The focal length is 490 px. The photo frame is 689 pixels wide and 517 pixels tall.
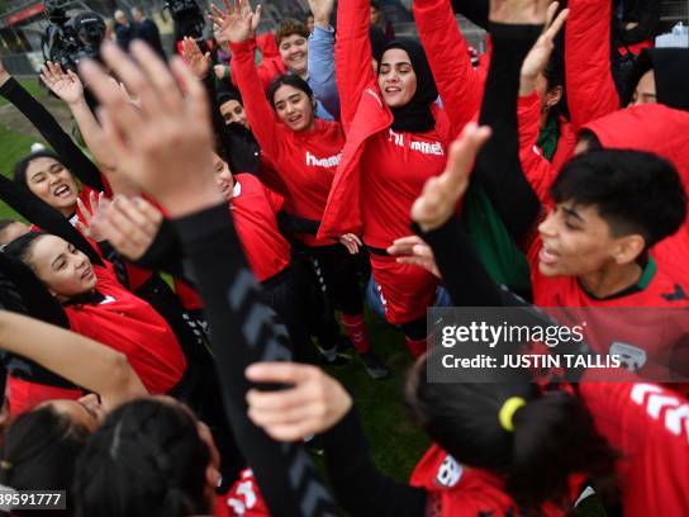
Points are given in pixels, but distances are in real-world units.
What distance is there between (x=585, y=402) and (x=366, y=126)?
63.7 inches

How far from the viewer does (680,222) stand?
1.41 meters

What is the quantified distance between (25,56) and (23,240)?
24.0 meters

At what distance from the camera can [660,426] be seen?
110cm

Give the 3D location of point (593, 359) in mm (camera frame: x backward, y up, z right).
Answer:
(-1543, -319, 790)

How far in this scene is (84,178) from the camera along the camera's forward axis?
309 centimetres

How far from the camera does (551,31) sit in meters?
1.73

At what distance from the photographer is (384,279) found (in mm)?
2850

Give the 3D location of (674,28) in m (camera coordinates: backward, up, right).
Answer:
(-5.13, 2.43, 3.49)

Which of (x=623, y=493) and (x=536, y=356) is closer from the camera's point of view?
(x=623, y=493)

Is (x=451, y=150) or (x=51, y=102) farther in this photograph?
(x=51, y=102)

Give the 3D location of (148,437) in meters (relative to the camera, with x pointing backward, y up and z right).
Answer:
(-1.17, -0.42, -0.46)

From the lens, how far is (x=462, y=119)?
2380mm

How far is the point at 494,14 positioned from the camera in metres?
1.49

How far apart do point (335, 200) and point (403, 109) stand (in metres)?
0.61

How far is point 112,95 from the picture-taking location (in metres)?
0.76

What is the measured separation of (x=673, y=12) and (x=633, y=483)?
656 centimetres

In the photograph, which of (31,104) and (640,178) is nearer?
(640,178)

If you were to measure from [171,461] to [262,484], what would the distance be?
0.25 m

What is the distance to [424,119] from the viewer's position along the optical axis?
263 centimetres

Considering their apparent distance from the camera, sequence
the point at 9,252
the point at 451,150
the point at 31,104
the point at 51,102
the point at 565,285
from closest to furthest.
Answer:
the point at 451,150 → the point at 565,285 → the point at 9,252 → the point at 31,104 → the point at 51,102

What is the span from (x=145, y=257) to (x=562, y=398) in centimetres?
110

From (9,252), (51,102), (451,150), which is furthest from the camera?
(51,102)
